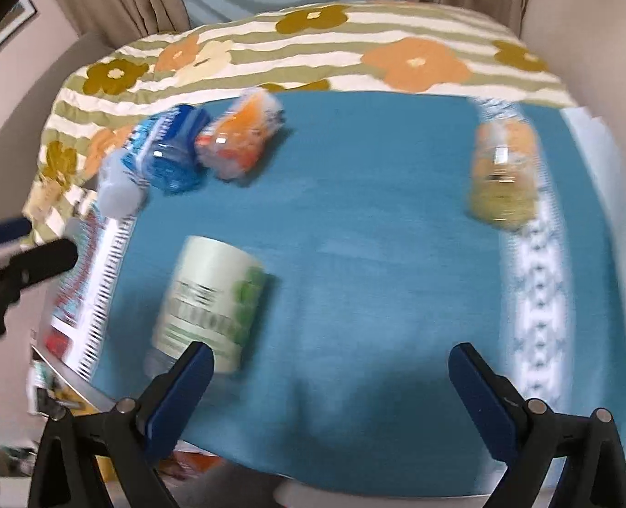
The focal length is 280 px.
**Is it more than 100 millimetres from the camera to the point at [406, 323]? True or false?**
True

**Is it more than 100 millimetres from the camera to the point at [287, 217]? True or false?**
True

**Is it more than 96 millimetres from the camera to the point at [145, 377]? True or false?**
True

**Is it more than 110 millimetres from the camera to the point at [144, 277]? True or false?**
True

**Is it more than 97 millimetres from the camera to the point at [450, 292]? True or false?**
True

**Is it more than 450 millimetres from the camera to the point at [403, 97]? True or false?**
False

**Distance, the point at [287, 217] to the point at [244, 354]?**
121 millimetres

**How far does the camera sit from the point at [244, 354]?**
206 millimetres

